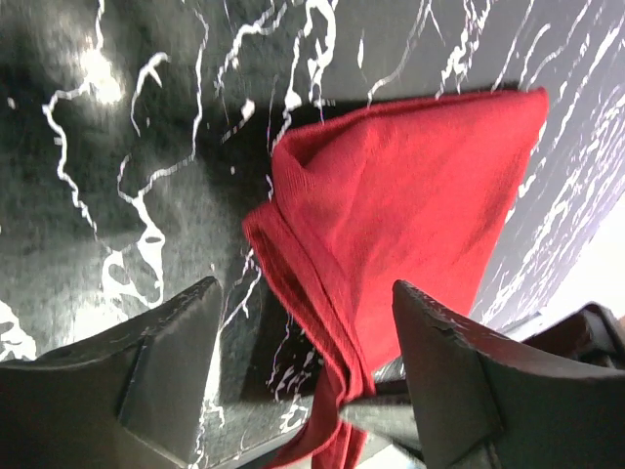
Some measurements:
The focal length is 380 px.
(1) Is it pixel (242,392) or pixel (74,333) that's closer to the camera?
a. pixel (242,392)
b. pixel (74,333)
Solution: b.
(2) For the log: distance between pixel (498,108) and pixel (383,354)?
a. 22 centimeters
b. 48 centimeters
c. 10 centimeters
Solution: a.
(3) Estimate the real-world distance between pixel (242,392) and pixel (361,424).
a. 10 centimeters
b. 5 centimeters
Solution: a.
